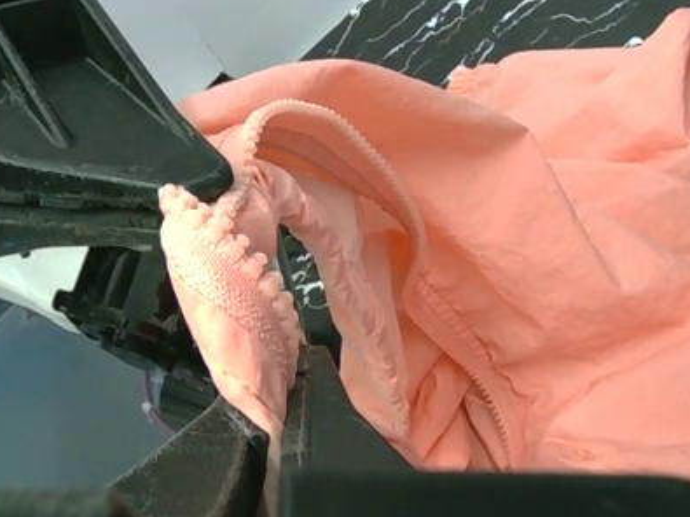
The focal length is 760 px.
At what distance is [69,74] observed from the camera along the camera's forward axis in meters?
0.181

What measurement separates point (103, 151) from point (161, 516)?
0.097 metres

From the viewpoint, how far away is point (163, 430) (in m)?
0.596

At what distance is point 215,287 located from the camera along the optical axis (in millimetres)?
121

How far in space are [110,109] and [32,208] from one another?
2.8 centimetres

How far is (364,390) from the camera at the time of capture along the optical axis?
0.784 feet

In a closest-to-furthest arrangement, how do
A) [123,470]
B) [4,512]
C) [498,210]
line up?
[4,512] < [498,210] < [123,470]

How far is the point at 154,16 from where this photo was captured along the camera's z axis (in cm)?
70.6

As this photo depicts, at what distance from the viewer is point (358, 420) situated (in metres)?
0.102

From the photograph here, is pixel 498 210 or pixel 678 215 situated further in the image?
pixel 678 215

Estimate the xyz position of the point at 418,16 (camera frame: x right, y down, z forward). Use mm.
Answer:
(58, -193, 610)

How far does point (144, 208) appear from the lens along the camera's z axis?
0.149 metres

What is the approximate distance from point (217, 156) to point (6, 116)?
0.054m

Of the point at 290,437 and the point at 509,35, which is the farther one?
the point at 509,35

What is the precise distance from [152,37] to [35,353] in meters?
0.351

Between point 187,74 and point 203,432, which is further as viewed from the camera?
point 187,74

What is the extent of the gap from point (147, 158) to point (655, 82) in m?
0.317

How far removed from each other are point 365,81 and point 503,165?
3.05 inches

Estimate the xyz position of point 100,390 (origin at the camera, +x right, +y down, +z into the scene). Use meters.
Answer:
(-0.223, 0.120, 0.682)

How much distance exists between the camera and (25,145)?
5.97 inches

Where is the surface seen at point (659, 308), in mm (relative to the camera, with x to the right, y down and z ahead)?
(134, 21, 326)

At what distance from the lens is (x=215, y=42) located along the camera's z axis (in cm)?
73.8

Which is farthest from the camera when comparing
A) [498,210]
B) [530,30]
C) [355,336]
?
[530,30]
